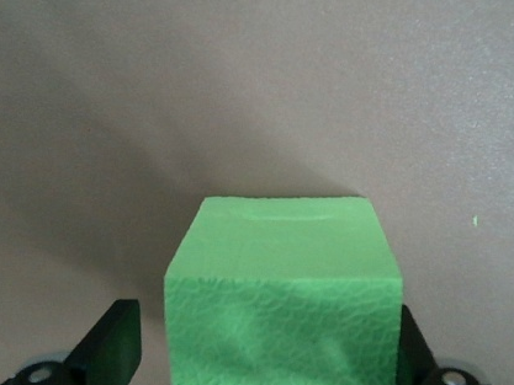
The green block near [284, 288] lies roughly 5.6cm from the fingertips.
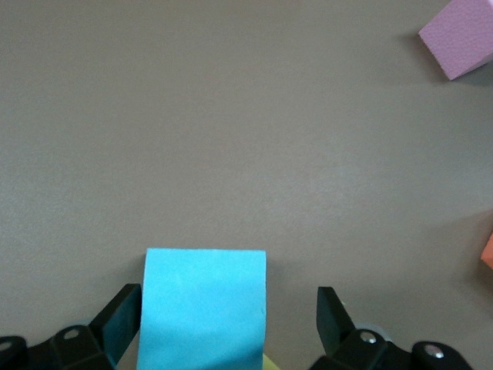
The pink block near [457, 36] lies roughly 30.3cm from the fingertips.
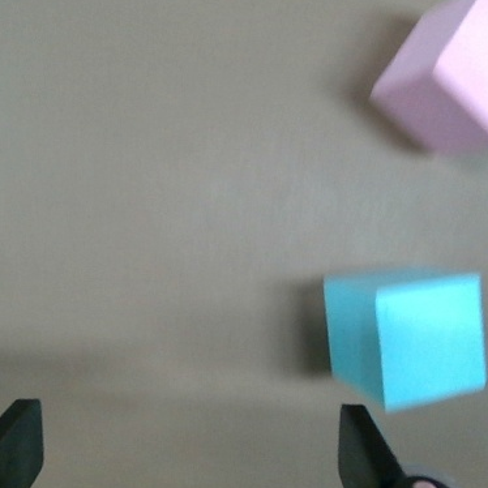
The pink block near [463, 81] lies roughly 21.3cm from the fingertips.
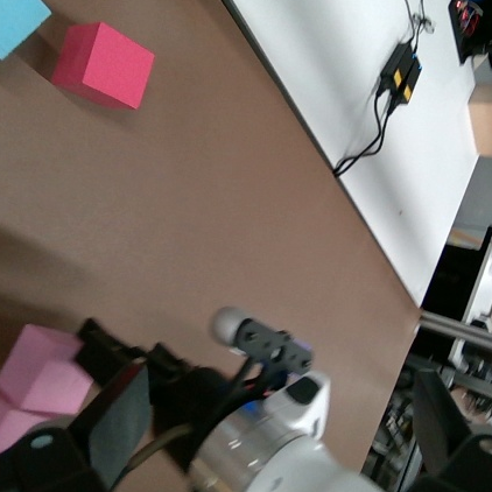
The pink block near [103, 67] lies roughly 37.1cm from the fingertips.
